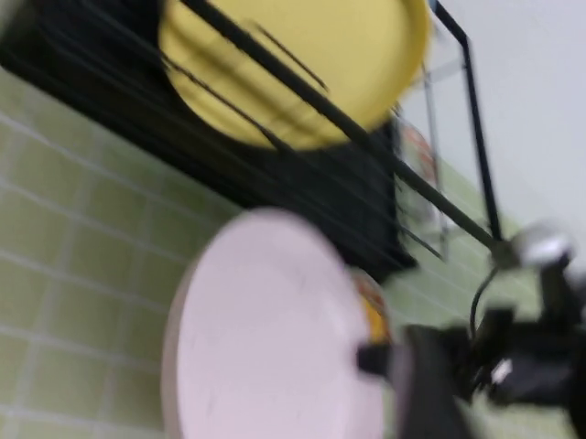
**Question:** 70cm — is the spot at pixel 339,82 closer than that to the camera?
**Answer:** Yes.

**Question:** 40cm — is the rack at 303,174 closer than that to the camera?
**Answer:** No.

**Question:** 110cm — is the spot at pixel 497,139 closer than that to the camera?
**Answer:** Yes.

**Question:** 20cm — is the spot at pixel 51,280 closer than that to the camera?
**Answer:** No.

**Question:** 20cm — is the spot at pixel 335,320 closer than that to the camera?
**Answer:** No.

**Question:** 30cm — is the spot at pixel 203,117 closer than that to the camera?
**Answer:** No.

